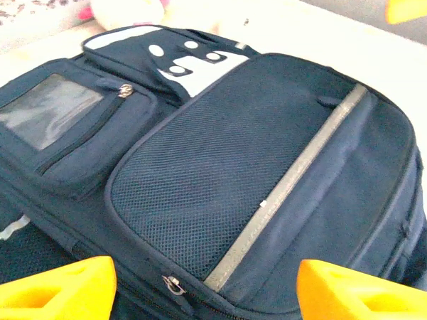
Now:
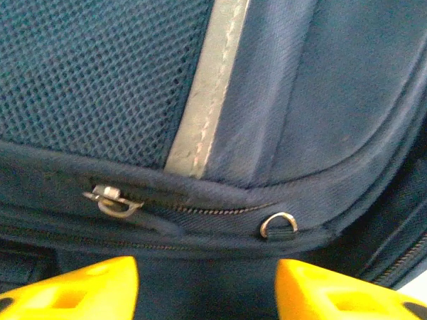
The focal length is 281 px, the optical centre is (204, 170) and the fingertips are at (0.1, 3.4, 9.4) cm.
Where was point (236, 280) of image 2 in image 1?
out of view
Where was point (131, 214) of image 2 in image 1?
[178, 294]
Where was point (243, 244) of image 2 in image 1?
out of view
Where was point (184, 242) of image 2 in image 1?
out of view
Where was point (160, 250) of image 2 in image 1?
out of view
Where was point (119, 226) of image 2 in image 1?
[163, 297]
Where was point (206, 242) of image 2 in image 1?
out of view
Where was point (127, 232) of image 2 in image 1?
[164, 301]
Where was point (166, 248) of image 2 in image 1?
out of view
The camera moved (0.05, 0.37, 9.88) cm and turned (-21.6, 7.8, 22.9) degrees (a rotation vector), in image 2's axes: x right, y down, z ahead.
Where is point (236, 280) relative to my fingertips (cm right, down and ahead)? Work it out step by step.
Match in image 1: out of view, so can't triangulate
Depth ≈ 10.6 cm
Right of the camera = (x - centre x) * depth / focal length = (236 - 204) * 10.6 / 281 = 1.2 cm
Down from the camera = (y - centre y) * depth / focal length = (280 - 170) * 10.6 / 281 = 4.1 cm
Offset = (right, down, depth) - fingertips = (1.2, 4.1, 10.6) - (0.1, 3.4, 9.4) = (1.1, 0.7, 1.2) cm
If I closed now, would that point be between the fingertips? maybe
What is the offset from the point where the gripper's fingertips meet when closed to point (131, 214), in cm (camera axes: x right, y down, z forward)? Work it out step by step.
Match in image 1: (178, 294)
Lens distortion: small
With the camera's turn undone = (178, 294) rotated by (21.6, -7.8, -22.9) degrees = (170, 192)
Shift in x = 170 - 131 = 39 px
Pixels from centre = 170 - 204 = -34 px
Depth = (focal length * move right - pixels from centre * move ahead) / shift = (281 * 0.05 - (-34) * 9.88) / 39 = (14.05 - (-335.92)) / 39 = 349.97 / 39 = 9.0 cm
Right of the camera = (x - centre x) * depth / focal length = (131 - 204) * 9.0 / 281 = -2.3 cm
Down from the camera = (y - centre y) * depth / focal length = (214 - 170) * 9.0 / 281 = 1.4 cm
Offset = (right, down, depth) - fingertips = (-2.3, 1.4, 9.0) - (0.1, 3.4, 9.4) = (-2.4, -2.0, -0.4) cm
If I closed now, would that point be between the fingertips? no
